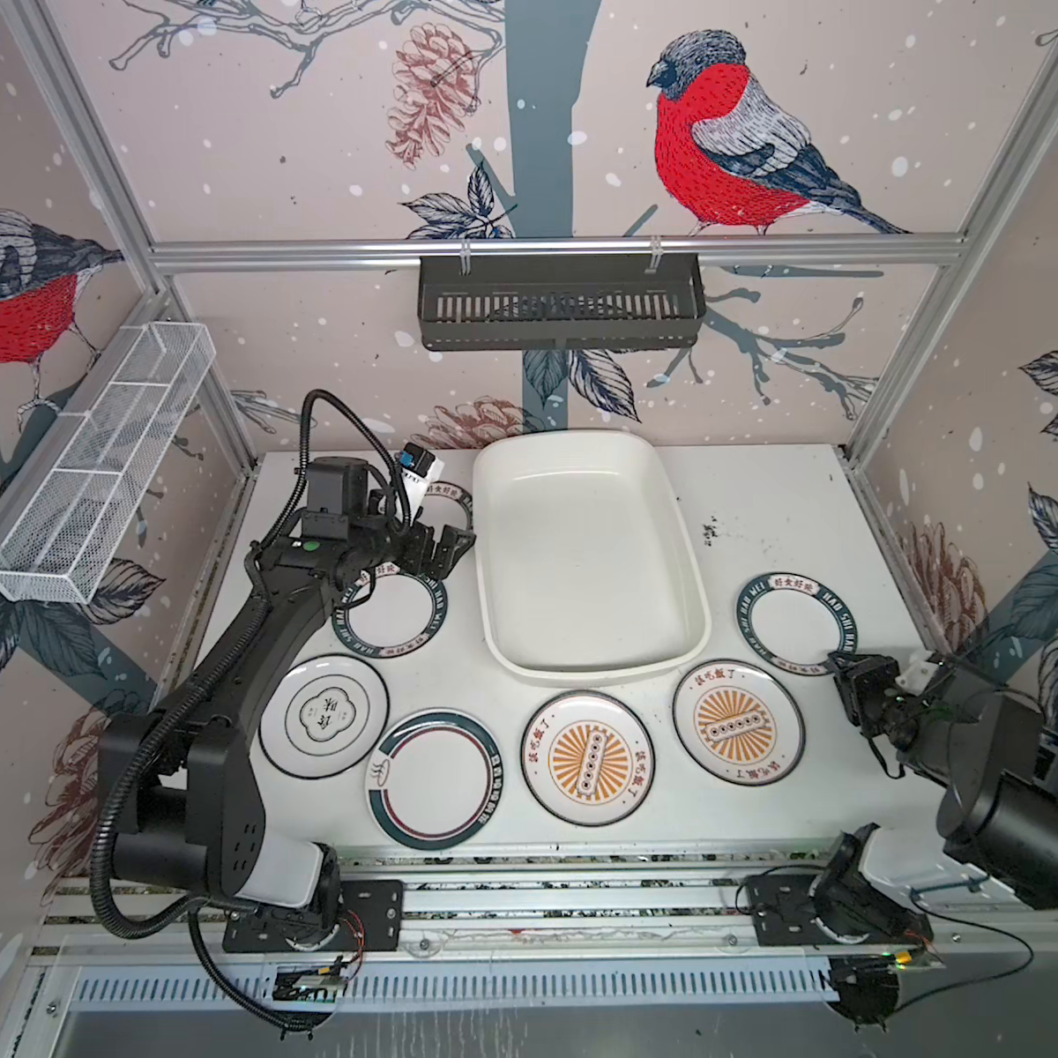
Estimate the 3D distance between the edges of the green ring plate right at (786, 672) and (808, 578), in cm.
16.7
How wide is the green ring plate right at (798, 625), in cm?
17.6
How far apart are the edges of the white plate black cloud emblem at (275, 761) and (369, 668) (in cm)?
17.1
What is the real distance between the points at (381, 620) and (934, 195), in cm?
101.3
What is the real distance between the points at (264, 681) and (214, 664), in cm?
4.0
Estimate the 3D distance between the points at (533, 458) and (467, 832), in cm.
58.9
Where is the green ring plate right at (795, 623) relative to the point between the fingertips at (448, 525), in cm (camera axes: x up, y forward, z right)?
-15.6, 13.8, 52.3
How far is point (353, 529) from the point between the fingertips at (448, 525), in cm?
17.5
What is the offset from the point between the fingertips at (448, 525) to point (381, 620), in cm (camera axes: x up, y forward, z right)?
-15.2, 14.5, -12.0
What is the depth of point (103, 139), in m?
0.827
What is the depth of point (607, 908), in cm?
76.0
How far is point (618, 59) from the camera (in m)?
0.799
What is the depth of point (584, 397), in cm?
119.5
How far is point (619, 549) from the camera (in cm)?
107.2
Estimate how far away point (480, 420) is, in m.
1.226
